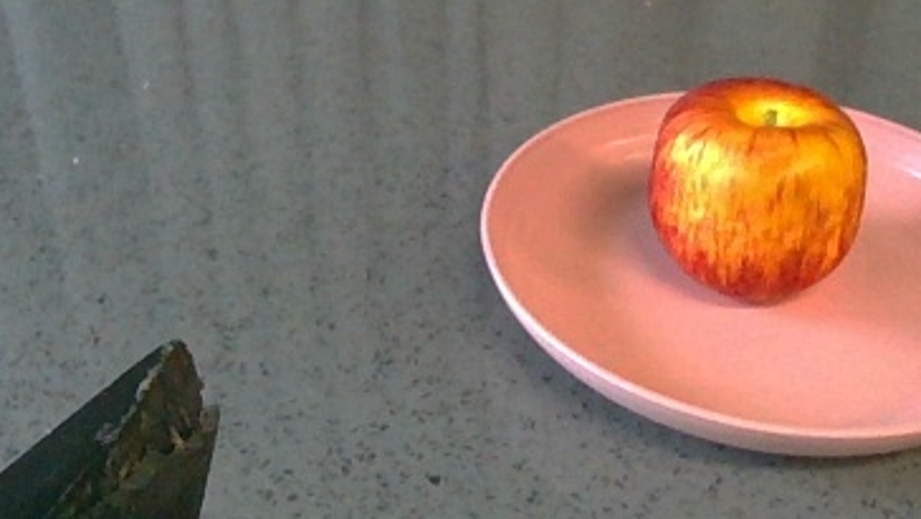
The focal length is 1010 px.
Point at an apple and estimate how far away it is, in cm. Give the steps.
Position in the image: (762, 186)
Opposite edges: (739, 297), (774, 82)
Size in the image = √((774 - 739)² + (297 - 82)²) = 218 px
Actual size ≈ 7.3 cm
Distance = focal length × actual size / size in the image = 1010 × 7.3 / 218 = 33.8 cm
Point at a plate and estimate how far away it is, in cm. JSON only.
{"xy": [896, 360], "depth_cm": 31.7}
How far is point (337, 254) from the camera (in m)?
0.370
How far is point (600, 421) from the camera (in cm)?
29.7
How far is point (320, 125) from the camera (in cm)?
45.6
